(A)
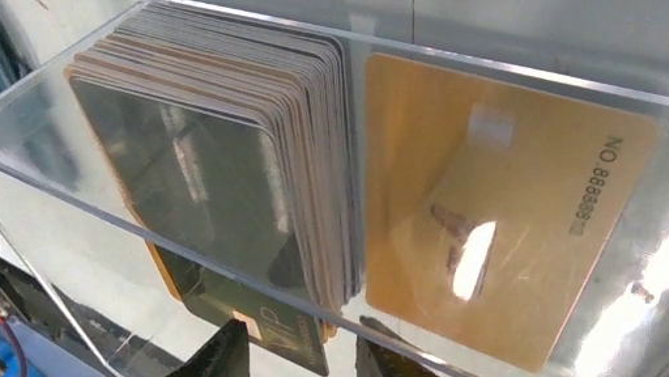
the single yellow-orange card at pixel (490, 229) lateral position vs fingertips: right: 4.3 cm
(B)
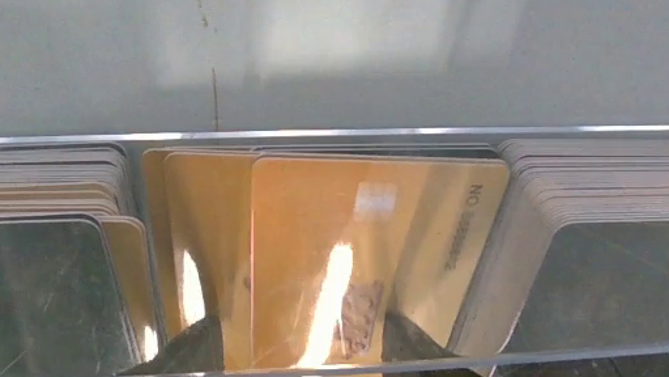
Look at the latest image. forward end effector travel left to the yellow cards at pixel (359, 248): 0.5 cm
